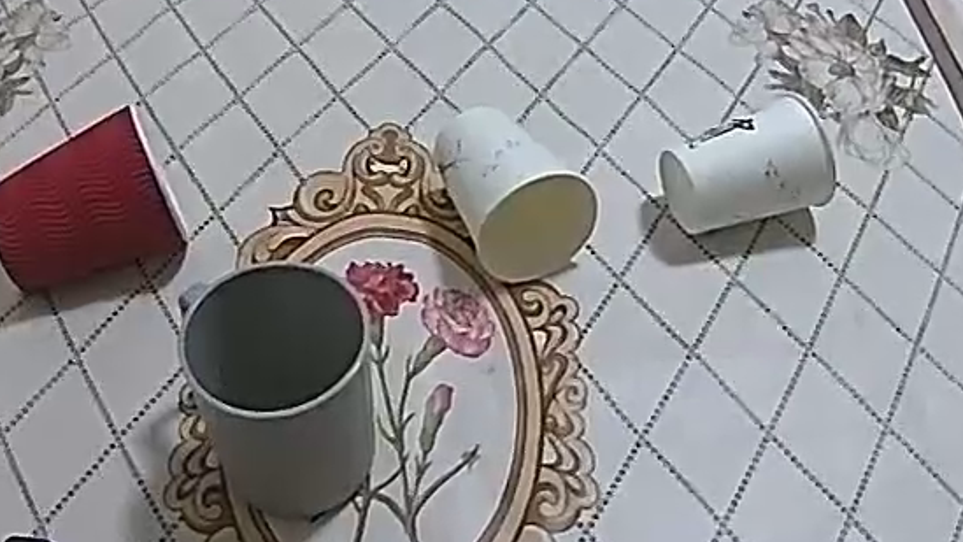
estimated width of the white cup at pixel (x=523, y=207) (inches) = 2.5
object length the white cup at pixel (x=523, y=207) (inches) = 4.0
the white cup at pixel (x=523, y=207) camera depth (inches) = 22.6
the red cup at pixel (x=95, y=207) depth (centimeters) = 55.0
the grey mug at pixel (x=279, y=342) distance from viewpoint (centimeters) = 48.8
